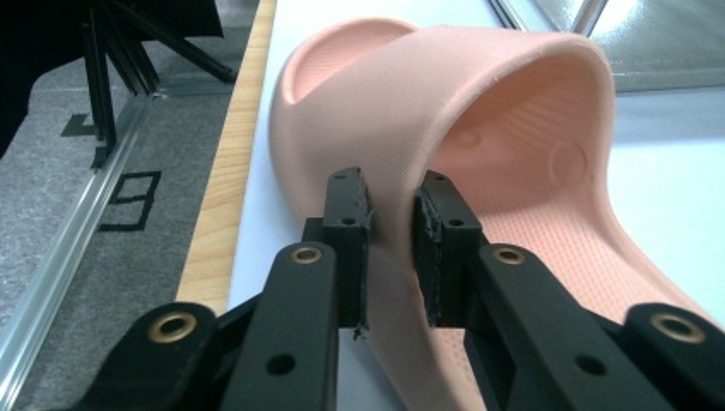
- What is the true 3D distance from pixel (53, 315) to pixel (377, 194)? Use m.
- 1.032m
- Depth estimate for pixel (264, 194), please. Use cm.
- 18.0cm
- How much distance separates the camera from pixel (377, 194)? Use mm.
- 103mm
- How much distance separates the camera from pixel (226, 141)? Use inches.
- 8.7in
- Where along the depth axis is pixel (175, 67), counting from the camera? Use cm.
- 136.6cm
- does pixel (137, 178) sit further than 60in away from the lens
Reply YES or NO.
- NO
